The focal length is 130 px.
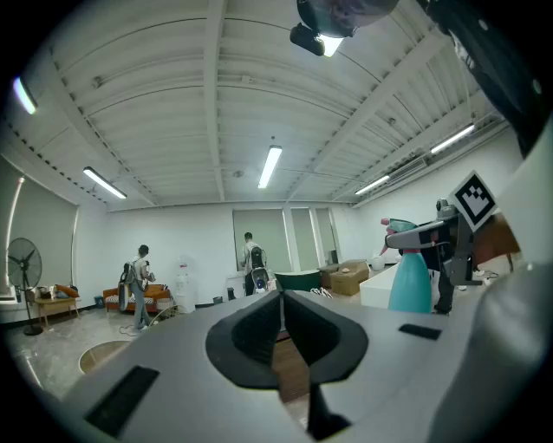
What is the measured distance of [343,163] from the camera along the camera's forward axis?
270.8 centimetres

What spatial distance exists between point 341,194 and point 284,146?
2817 mm

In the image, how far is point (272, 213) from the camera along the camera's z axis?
404.9cm

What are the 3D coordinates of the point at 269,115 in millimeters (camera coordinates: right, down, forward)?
(-102, -1423, 1468)

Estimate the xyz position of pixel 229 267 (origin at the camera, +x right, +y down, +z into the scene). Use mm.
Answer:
(-1217, 1185, 3151)

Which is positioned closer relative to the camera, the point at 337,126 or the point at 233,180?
the point at 337,126

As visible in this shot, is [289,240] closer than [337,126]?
No

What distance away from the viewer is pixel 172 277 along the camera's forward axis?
8.570 feet

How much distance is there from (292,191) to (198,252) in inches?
118.30

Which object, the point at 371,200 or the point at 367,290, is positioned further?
the point at 371,200

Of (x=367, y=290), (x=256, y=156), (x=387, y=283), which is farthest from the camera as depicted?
(x=256, y=156)

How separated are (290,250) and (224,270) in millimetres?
1934

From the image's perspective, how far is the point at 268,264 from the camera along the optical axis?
141.41 inches

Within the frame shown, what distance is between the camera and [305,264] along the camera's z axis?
12.670 feet

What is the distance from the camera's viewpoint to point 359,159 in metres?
2.55

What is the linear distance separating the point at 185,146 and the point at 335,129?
243.9 cm

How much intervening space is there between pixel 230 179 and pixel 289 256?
269.9 centimetres

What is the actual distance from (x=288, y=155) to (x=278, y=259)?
9.065 feet

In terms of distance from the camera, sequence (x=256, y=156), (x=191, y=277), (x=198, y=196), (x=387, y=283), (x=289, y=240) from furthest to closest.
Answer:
(x=289, y=240) → (x=198, y=196) → (x=191, y=277) → (x=256, y=156) → (x=387, y=283)

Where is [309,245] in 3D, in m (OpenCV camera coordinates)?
(1.074, 0.784, 4.084)

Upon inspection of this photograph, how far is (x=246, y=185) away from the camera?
3.25 metres

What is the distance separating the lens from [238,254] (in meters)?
3.39

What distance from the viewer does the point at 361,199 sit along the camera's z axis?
187.43 inches
